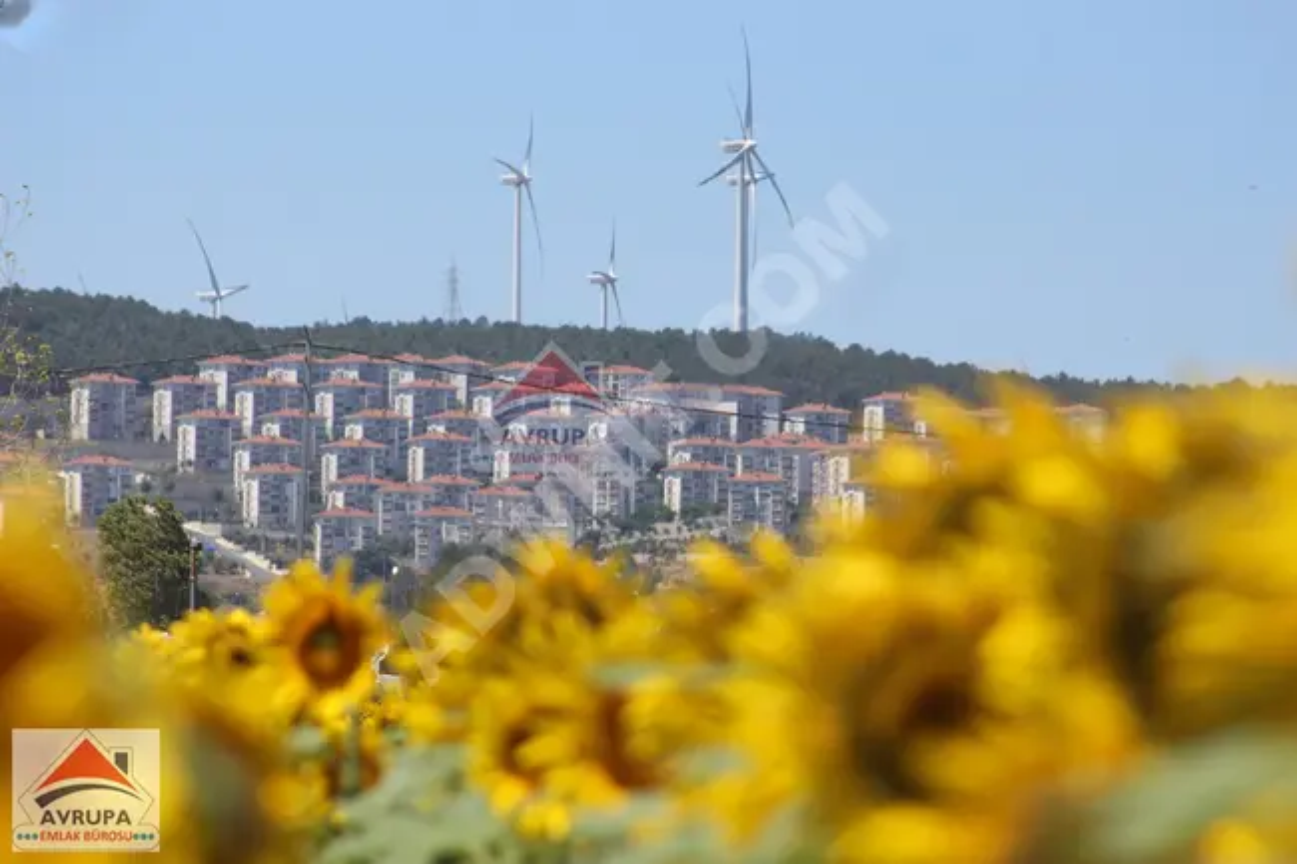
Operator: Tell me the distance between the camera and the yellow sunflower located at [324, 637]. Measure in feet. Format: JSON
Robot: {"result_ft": 13.7}
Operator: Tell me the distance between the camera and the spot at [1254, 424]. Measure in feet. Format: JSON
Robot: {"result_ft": 8.8}
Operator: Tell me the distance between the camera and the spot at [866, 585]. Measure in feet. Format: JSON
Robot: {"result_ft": 8.5}
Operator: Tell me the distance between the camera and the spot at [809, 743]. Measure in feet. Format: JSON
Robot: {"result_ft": 8.5}
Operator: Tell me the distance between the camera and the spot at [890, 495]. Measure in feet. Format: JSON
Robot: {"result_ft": 9.0}
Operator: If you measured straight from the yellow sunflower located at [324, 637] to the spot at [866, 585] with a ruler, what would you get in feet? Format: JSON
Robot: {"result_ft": 5.7}
